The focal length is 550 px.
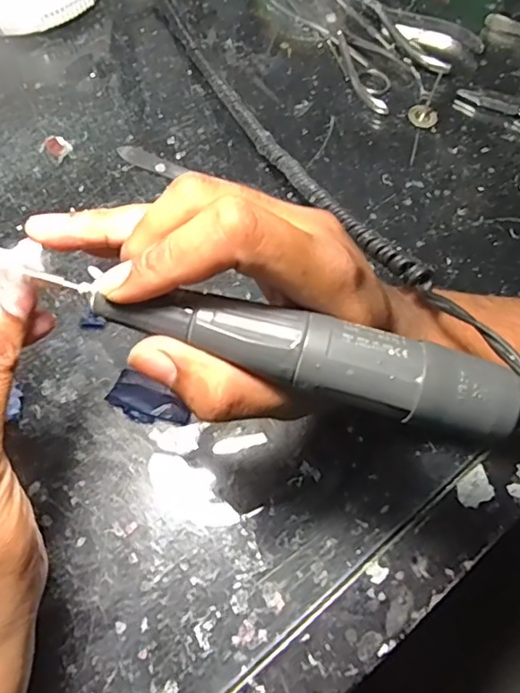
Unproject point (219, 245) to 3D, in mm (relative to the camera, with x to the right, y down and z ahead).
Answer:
(-11, -30, 158)

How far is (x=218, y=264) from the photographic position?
0.161m

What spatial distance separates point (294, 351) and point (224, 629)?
0.157 m

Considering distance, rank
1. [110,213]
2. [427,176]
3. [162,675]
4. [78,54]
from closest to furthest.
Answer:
[110,213] → [162,675] → [427,176] → [78,54]

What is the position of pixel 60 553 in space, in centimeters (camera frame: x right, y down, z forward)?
(-9.2, 9.3, 28.6)

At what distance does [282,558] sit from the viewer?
0.283 meters

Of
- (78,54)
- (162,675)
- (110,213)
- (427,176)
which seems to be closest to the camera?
(110,213)

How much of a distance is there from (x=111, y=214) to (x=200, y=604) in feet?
0.595

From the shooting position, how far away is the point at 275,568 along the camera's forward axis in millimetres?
281

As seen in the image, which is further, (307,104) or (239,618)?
(307,104)

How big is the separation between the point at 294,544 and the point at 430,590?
0.067 metres

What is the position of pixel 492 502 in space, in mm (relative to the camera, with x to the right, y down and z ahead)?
(120, 77, 289)

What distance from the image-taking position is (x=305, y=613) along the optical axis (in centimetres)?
27.5

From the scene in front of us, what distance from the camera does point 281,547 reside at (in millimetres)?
285

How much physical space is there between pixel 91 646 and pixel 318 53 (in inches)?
16.35

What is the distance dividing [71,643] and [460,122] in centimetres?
39.4

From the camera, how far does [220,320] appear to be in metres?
0.181

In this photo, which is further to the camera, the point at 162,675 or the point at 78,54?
the point at 78,54

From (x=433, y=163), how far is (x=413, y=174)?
0.020 metres

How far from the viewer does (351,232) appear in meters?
0.262

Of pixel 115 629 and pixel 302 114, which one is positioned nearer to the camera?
pixel 115 629

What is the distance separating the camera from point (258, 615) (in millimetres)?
274

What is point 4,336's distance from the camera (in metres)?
0.191
